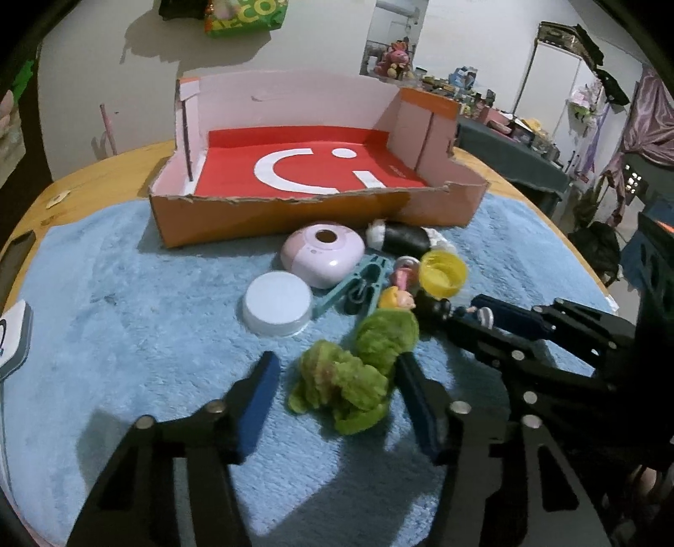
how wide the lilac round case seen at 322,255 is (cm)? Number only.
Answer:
4.3
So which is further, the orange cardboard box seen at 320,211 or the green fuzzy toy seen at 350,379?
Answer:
orange cardboard box
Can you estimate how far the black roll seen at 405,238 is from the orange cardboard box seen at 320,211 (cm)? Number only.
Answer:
6.3
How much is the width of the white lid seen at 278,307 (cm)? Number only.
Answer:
3.9
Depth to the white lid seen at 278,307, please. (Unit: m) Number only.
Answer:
0.133
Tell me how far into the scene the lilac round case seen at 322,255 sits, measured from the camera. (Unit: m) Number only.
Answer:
0.146
